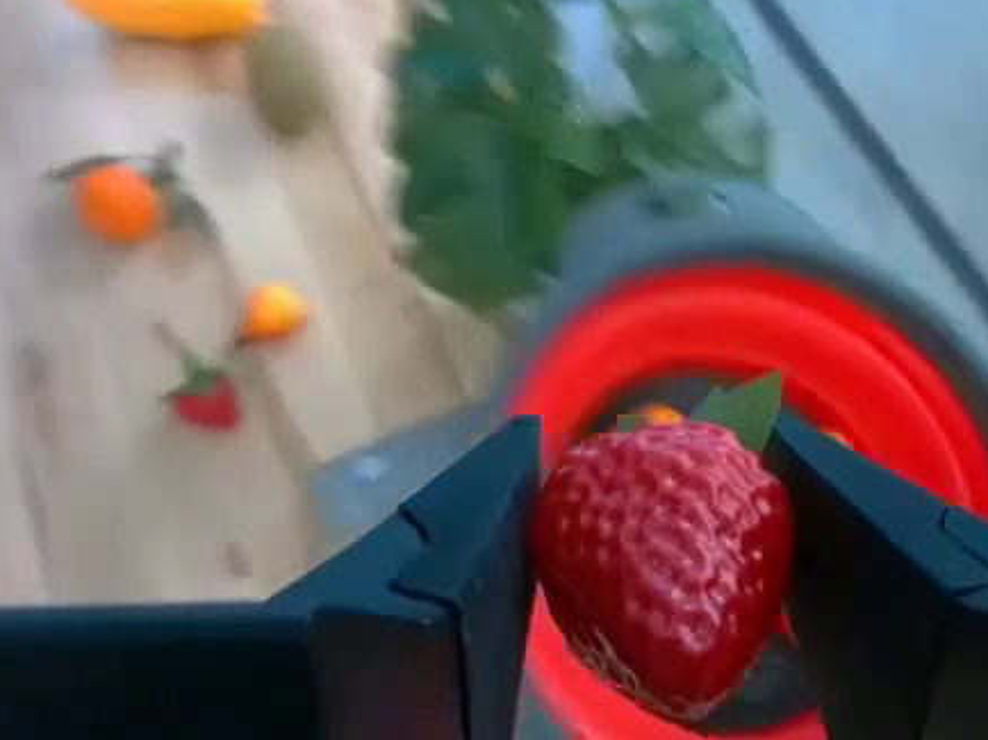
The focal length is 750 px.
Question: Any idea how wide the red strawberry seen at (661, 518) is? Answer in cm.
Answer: 3.2

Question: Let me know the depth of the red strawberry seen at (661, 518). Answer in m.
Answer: 0.084

